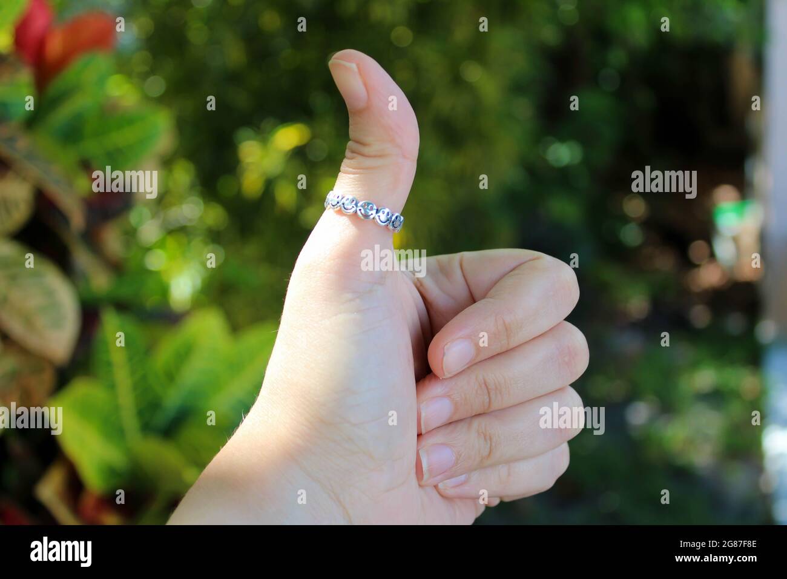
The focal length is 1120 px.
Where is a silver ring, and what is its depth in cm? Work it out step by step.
Pixel: (364, 210)
Edge pixels: (325, 197), (403, 224)
Span in pixels = √((403 - 325)² + (224 - 197)²) = 83 px
Actual span ≈ 2.1 cm
Distance = focal length · actual span / span in pixels = 1120 · 2.1 / 83 = 28.3 cm
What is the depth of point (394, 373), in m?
0.306
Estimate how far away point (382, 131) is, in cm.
28.1
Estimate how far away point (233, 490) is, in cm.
28.4
